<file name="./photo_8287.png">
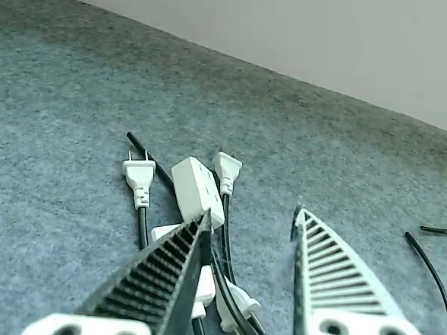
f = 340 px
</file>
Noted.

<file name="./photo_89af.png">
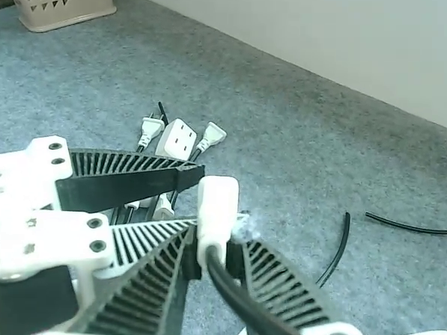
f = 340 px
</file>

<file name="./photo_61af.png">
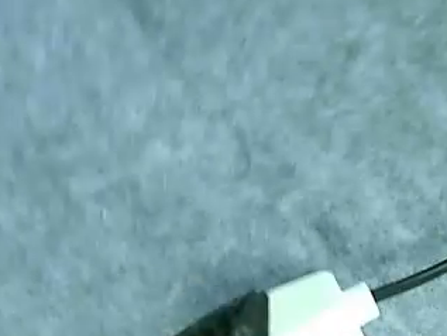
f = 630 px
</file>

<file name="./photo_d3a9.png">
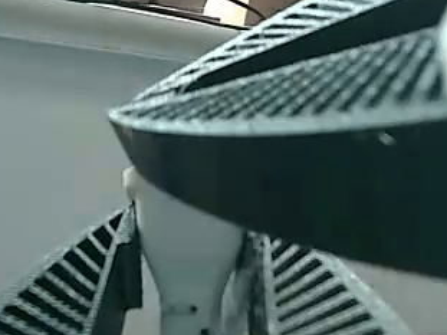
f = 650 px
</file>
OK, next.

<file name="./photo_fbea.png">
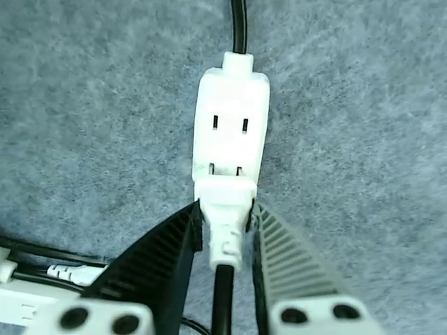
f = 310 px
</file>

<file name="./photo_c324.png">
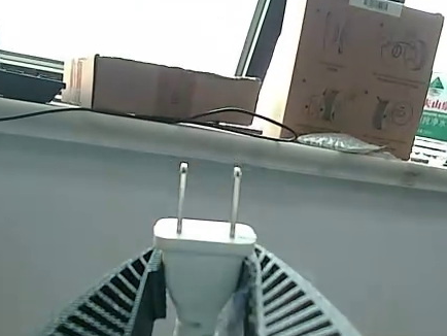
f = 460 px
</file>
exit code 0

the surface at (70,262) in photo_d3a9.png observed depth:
5 in
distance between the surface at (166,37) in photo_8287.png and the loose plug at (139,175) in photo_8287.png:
10 in
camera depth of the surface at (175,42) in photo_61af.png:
7 in
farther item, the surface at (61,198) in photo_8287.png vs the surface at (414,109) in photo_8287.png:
the surface at (414,109) in photo_8287.png
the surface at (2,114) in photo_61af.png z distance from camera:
7 in
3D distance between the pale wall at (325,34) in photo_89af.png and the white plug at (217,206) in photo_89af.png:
16 in
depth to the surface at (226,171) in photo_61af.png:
7 in
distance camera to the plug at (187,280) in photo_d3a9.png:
5 in
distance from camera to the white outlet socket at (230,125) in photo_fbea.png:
5 in
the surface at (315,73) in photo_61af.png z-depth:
7 in
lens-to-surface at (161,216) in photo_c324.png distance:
18 in
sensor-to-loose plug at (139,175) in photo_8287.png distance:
9 in
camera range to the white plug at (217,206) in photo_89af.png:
5 in
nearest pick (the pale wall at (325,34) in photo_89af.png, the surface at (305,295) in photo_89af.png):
the surface at (305,295) in photo_89af.png
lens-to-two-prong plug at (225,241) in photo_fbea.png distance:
5 in
